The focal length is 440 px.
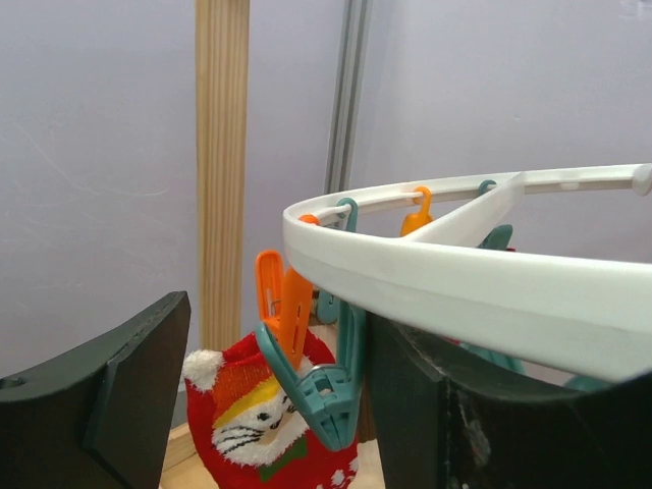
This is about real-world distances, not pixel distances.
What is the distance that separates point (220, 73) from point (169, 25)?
23.5cm

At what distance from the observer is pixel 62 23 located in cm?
48.1

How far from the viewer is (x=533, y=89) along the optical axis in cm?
47.5

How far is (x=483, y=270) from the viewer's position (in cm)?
8.3

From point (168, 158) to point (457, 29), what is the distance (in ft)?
1.322

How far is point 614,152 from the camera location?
428mm

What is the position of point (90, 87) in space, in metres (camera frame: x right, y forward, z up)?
(-0.293, 0.519, 0.196)

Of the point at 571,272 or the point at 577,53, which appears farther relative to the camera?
the point at 577,53

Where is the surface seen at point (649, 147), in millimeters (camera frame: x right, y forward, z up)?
(274, 406, 83)

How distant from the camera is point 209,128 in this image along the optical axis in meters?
0.390

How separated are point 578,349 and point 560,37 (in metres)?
0.467

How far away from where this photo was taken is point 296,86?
664 mm

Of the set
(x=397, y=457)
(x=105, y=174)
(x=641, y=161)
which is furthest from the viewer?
(x=105, y=174)

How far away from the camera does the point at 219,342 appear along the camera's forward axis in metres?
0.494

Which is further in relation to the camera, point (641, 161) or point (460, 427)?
point (641, 161)

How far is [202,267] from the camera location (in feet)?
1.466

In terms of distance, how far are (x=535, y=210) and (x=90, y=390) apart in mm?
514
